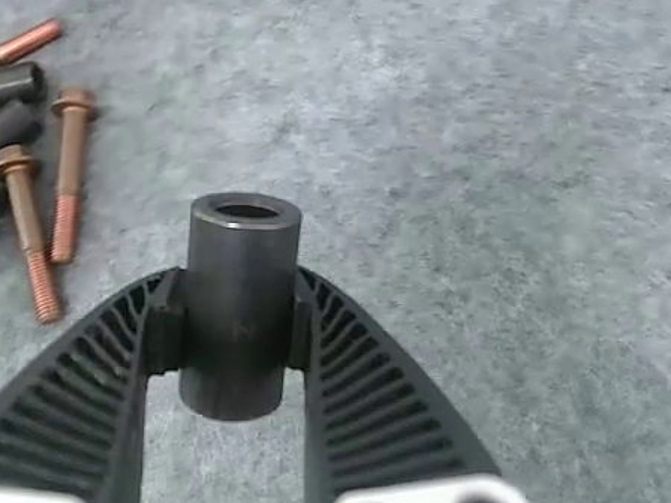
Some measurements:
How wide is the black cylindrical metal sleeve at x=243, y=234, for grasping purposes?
1.9cm
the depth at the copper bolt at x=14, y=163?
27.5cm
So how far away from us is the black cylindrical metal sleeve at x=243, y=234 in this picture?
11.4cm
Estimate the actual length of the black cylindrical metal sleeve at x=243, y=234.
4.2cm
